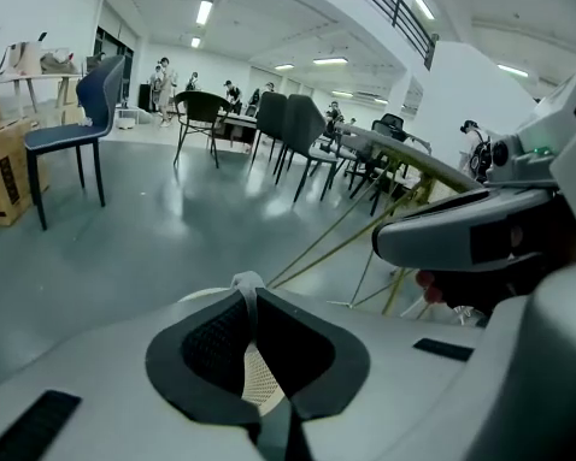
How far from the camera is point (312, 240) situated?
1.25 meters

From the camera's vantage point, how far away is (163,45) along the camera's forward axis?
275.8 cm

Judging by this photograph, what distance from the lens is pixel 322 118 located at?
3.804 feet

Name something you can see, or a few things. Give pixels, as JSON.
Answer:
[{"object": "thin pale scrap", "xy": [246, 287]}]

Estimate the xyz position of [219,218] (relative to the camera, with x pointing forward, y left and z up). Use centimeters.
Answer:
(106.8, 41.8, 6.8)

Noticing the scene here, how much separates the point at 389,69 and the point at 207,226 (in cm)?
542.5

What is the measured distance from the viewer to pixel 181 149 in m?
1.75

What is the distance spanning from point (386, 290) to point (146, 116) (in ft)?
18.99

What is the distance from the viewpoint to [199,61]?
3557 mm

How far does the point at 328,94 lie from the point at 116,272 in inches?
246.82

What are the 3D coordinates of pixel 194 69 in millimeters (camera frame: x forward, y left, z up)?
(3650, 2632, 4853)

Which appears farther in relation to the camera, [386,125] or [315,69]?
[315,69]

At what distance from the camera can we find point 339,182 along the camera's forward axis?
8.629ft

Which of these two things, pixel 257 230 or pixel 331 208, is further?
pixel 331 208

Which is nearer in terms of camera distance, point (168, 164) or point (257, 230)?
point (257, 230)

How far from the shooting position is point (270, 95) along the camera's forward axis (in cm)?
147.8

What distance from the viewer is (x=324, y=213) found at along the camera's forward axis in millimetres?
1636

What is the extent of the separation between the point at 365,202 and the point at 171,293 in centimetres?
229.7
